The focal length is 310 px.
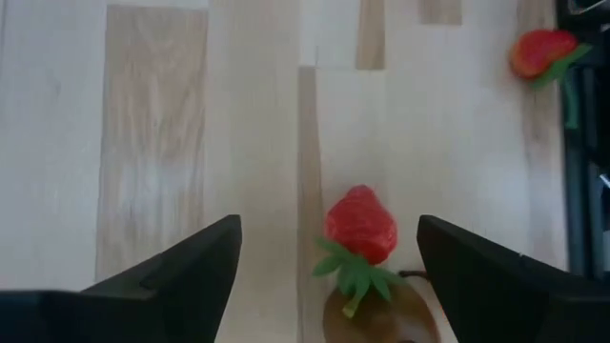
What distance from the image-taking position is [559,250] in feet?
0.52

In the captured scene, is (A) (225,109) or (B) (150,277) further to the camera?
(A) (225,109)

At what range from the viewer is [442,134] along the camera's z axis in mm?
156

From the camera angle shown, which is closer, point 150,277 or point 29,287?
point 150,277

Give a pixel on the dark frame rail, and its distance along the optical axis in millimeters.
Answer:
(583,143), 164 millimeters

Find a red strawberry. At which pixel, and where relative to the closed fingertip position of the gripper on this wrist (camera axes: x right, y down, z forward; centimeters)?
(361, 226), offset (1.2, 0.2, 1.3)

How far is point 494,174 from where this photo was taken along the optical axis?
0.16 meters

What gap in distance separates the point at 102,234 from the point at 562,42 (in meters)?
0.23

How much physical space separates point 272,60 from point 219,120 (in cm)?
3.9

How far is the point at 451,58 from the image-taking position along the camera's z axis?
0.16m

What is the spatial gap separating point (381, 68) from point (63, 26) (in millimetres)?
151

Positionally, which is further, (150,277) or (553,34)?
(553,34)

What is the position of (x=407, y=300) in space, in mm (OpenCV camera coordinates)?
(41, 51, 125)

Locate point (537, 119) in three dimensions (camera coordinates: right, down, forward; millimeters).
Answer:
(122, -29, 162)

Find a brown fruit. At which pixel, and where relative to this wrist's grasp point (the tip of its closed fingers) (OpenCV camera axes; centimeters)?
(380,319), offset (1.8, 3.7, 0.9)

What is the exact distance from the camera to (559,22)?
16.5 centimetres

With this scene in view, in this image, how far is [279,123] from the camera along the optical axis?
148mm

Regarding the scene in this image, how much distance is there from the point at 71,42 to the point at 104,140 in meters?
0.05

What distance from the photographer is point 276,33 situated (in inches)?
5.92

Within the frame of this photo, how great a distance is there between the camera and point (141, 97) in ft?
0.47
